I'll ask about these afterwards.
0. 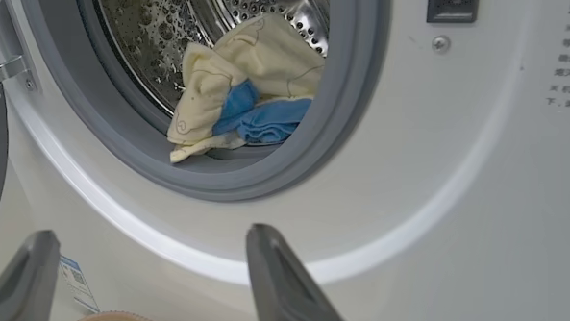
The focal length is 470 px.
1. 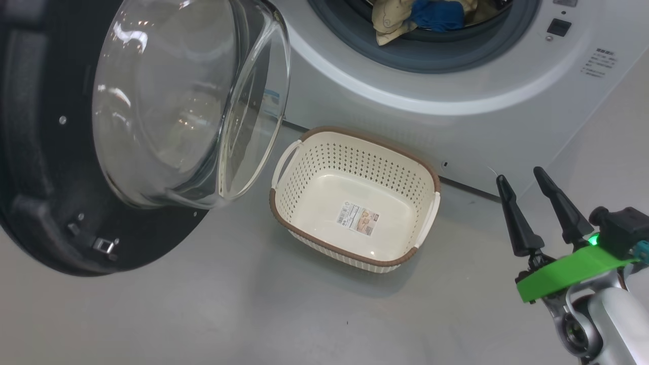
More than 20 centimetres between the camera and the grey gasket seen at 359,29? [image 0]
yes

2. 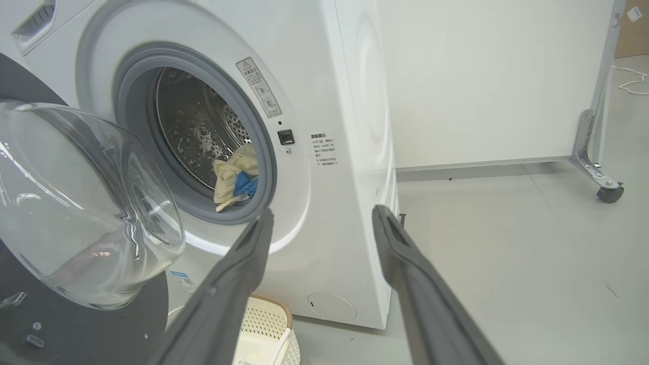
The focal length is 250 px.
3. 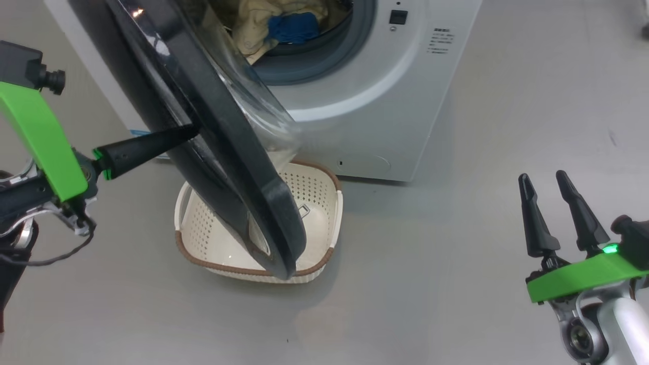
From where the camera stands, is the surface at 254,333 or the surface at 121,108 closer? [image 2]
Pretty sure it's the surface at 121,108.

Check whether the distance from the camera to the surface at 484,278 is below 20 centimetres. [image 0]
no

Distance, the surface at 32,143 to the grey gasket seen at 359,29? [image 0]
About 39.2 centimetres.

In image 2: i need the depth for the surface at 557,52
About 64.4 centimetres from the camera.

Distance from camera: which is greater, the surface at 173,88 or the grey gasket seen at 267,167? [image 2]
My answer is the surface at 173,88.

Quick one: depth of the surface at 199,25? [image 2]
It's roughly 30.1 centimetres from the lens.

